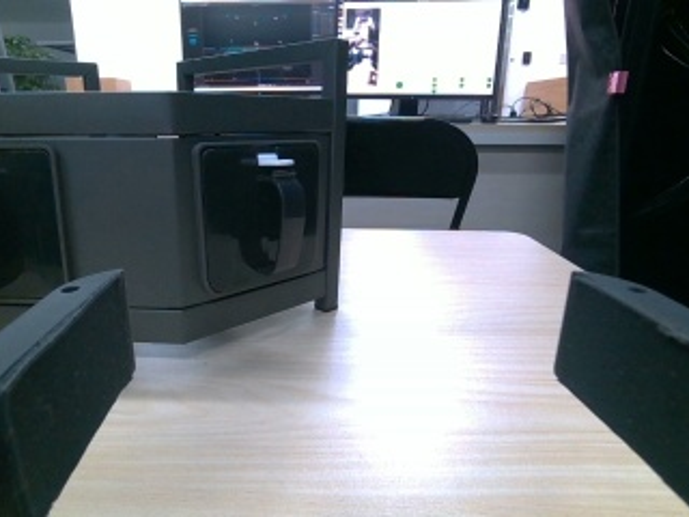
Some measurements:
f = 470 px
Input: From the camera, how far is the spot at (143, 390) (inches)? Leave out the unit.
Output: 6.6
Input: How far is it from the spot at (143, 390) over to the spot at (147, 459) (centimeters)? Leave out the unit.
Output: 3.9
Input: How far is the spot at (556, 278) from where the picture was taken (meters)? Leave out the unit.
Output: 0.319
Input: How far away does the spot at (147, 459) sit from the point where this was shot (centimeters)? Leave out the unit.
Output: 13.4
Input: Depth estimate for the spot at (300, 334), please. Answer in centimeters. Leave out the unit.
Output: 22.1
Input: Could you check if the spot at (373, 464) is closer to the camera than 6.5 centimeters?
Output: no
